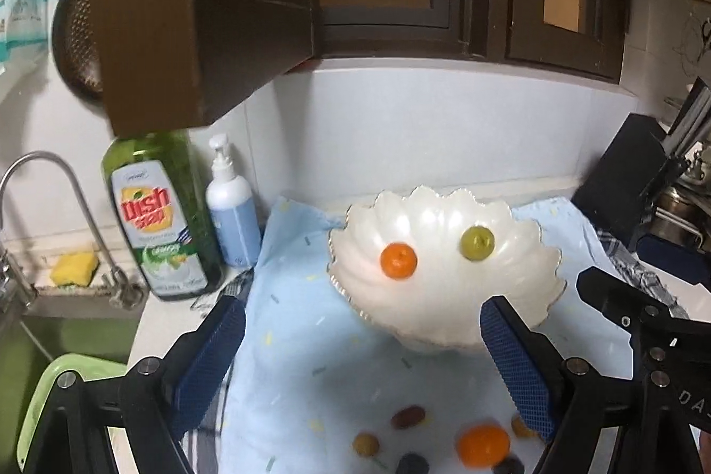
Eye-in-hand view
Prompt: Would 'it's to the left of the blue pump bottle at <232, 210>' be a correct hint for locating the green fruit at <476, 243> in this photo?
Response: no

Prompt: If the robot exchanged the positions of the blue pump bottle at <232, 210> and the green fruit at <476, 243>, would the green fruit at <476, 243> appear on the right or left of the blue pump bottle at <232, 210>?
Response: left

Prompt: Stitching this image onto the right end of a panorama, would the green dish soap bottle at <162, 215> sit nearer the stitch line than the far edge?
Response: yes

Prompt: Would rotating the camera to the left push the white scalloped bowl at <530, 275> further from the centre of view?
Response: yes

